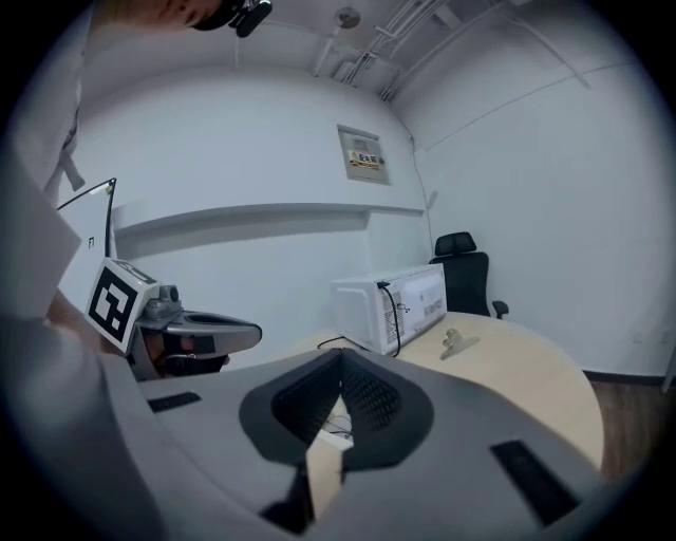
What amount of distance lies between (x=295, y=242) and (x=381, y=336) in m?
0.806

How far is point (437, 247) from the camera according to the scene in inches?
49.85

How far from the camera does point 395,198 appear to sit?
49.30 inches

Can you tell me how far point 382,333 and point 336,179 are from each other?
1.011m

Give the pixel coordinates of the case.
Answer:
(336, 429)

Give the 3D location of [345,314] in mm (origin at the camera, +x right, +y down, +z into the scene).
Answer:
(20, 169, 599)

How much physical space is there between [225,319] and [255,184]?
0.915 metres

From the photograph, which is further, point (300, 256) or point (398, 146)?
point (398, 146)

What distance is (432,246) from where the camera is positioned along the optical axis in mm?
1452

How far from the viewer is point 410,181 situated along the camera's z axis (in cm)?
136.1

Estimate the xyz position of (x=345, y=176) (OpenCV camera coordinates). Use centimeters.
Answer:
(3.8, -67.1, 105.5)

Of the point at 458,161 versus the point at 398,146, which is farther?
the point at 398,146

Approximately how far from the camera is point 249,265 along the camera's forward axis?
0.884 m

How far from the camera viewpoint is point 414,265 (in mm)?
1382

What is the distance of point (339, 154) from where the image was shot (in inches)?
41.10

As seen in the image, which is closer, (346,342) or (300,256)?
(346,342)

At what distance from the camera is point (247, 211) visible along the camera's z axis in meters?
0.850

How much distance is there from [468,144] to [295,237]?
1.605 metres
